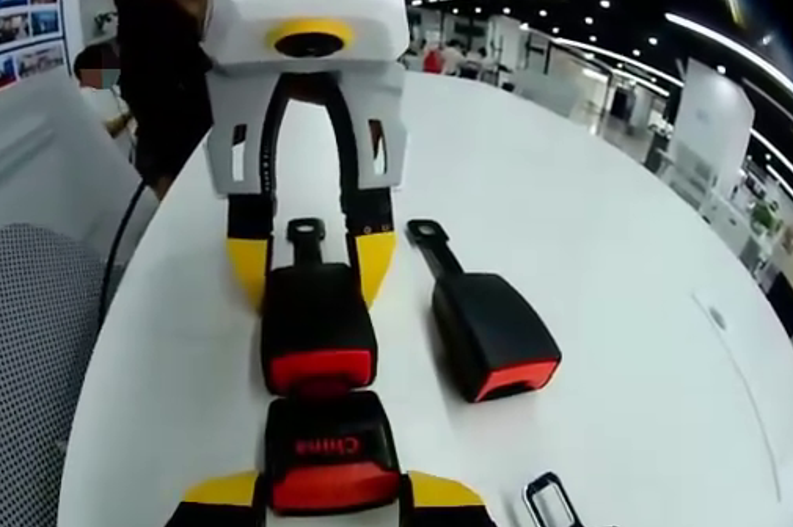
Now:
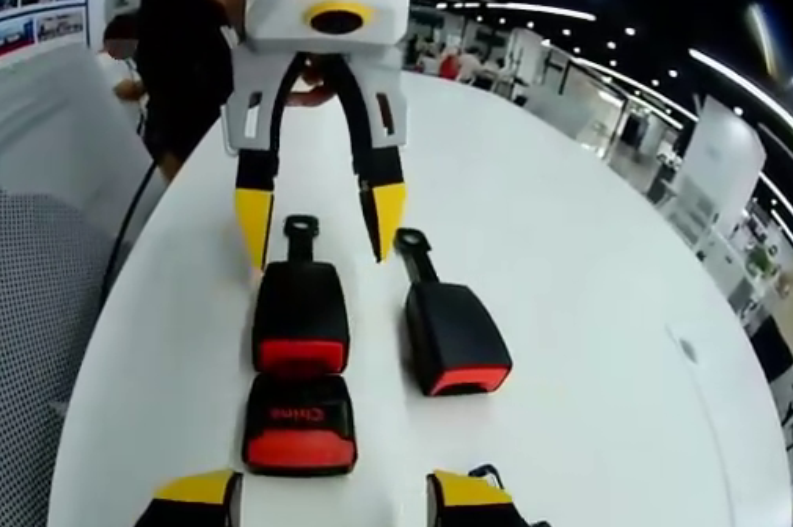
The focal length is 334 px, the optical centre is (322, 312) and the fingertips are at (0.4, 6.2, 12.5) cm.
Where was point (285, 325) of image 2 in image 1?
[298, 337]
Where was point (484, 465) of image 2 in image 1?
[545, 474]
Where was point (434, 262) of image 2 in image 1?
[453, 254]
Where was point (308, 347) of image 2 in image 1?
[328, 358]
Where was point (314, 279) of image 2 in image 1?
[327, 283]
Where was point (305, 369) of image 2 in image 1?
[328, 384]
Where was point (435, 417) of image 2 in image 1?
[483, 424]
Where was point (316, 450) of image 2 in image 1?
[355, 486]
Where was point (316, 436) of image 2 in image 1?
[353, 470]
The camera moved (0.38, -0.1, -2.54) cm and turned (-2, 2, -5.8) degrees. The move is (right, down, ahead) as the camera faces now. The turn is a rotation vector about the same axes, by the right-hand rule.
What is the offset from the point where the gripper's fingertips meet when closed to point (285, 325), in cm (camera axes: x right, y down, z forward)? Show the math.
In image 1: (298, 337)
Lens distortion: small
Corrected for the turn = (298, 337) rotated by (2, -2, 5.8) degrees = (285, 322)
Shift in y = 322 - 325 = -3 px, too small to triangulate
Depth by eye ≈ 16.4 cm
Right of the camera = (x - centre x) * depth / focal length = (285 - 322) * 16.4 / 334 = -1.8 cm
Down from the camera = (y - centre y) * depth / focal length = (325 - 312) * 16.4 / 334 = 0.6 cm
Offset = (right, down, depth) - fingertips = (-1.8, 0.6, 16.4) - (0.4, 6.2, 12.5) = (-2.2, -5.6, 3.9) cm
Between the fingers? no
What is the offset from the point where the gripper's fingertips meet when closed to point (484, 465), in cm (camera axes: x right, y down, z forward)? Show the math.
In image 1: (545, 474)
Lens distortion: too large to triangulate
Depth by eye ≈ 14.3 cm
Right of the camera ≈ 8.3 cm
Down from the camera ≈ 7.9 cm
Offset = (right, down, depth) - fingertips = (8.3, 7.9, 14.3) - (0.4, 6.2, 12.5) = (7.9, 1.7, 1.8) cm
Between the fingers? no
